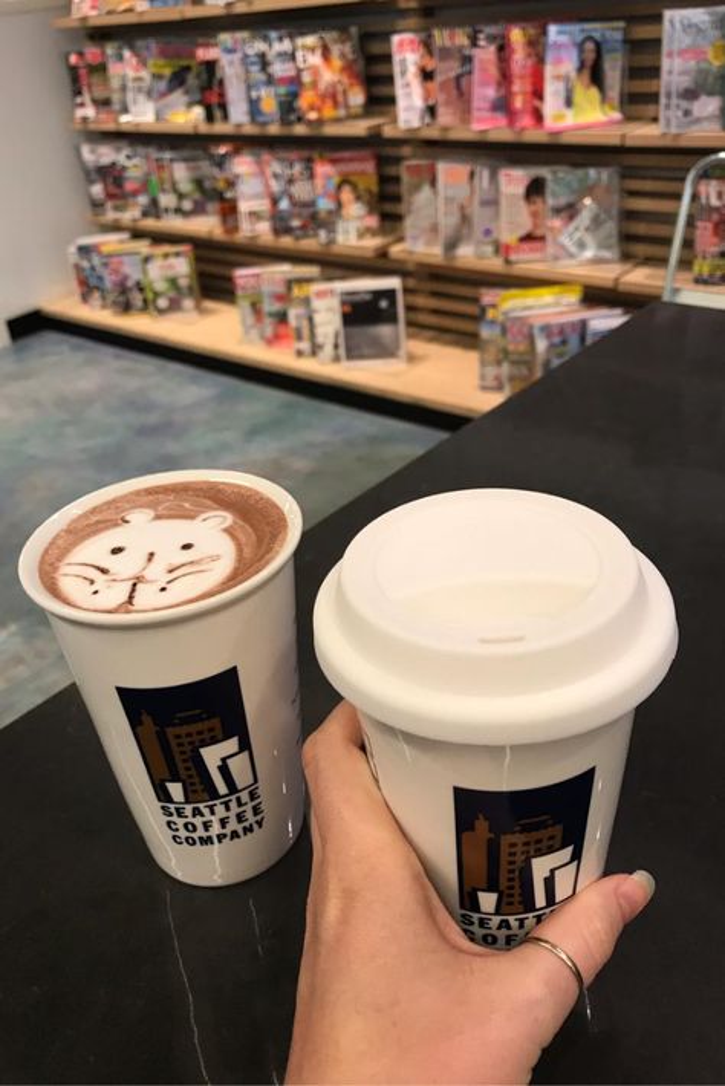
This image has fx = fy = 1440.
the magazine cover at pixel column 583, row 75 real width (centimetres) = 19.8
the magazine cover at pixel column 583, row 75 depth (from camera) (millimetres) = 3697
